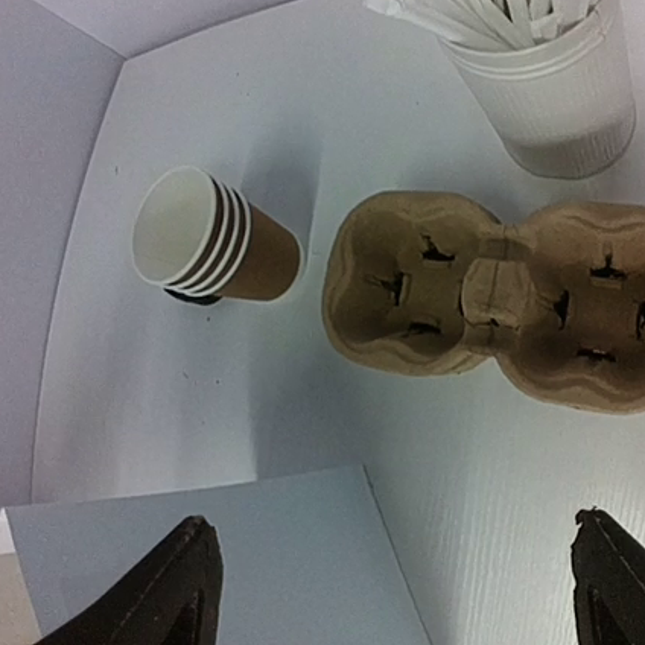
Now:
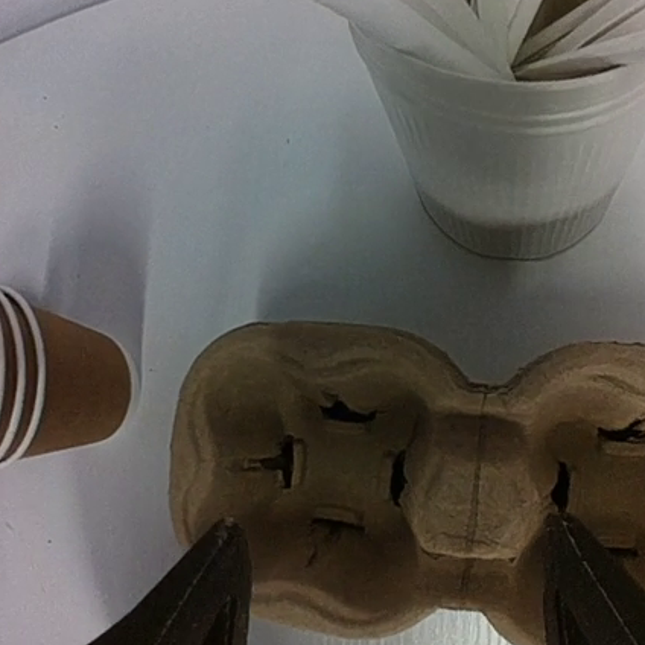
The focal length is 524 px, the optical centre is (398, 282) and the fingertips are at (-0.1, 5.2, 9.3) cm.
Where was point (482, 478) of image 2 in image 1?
[499, 269]
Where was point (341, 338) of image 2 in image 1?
[429, 196]
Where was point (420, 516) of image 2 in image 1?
[464, 294]
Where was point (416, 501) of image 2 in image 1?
[463, 285]
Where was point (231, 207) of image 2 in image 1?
[377, 147]
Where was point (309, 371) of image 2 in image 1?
[412, 215]
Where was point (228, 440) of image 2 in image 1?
[363, 261]
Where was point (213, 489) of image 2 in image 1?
[350, 288]
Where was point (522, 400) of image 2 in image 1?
[525, 227]
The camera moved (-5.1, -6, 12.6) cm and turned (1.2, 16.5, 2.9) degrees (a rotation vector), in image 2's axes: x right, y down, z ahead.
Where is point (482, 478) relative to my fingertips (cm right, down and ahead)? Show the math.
Match in image 1: (499, 269)
Lens distortion: small
Without the rotation = (499, 269) rotated by (-1.2, -16.5, -2.9) degrees = (346, 279)
Shift in y = 279 - 478 = -199 px
Pixels from centre = 279 - 282 = -3 px
Depth = (focal length × move down - pixels from centre × move ahead) / shift = (524 × (-6) - (-3) × 12.6) / (-199) = (-3144 - (-37.8)) / (-199) = -3106.2 / (-199) = 15.6 cm
Right of the camera ≈ 2.6 cm
Down from the camera ≈ 6.2 cm
Offset = (right, down, depth) - fingertips = (2.6, 6.2, 15.6) - (-0.1, 5.2, 9.3) = (2.7, 1.0, 6.3) cm
Would closing now pinch that exact spot? no
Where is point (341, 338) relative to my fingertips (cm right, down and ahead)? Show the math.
Match in image 1: (429, 196)
Lens distortion: small
Without the rotation = (429, 196) rotated by (-1.2, -16.5, -2.9) degrees = (272, 208)
Shift in y = 208 - 338 = -130 px
Pixels from centre = 208 - 282 = -74 px
Depth = (focal length × move down - pixels from centre × move ahead) / shift = (524 × (-6) - (-74) × 12.6) / (-130) = (-3144 - (-932.4)) / (-130) = -2211.6 / (-130) = 17.0 cm
Right of the camera = (x - centre x) × depth / focal length = (341 - 398) × 17.0 / 524 = -1.8 cm
Down from the camera = (y - centre y) × depth / focal length = (338 - 282) × 17.0 / 524 = 1.8 cm
Offset = (right, down, depth) - fingertips = (-1.8, 1.8, 17.0) - (-0.1, 5.2, 9.3) = (-1.7, -3.4, 7.7) cm
Would closing now pinch that exact spot? no
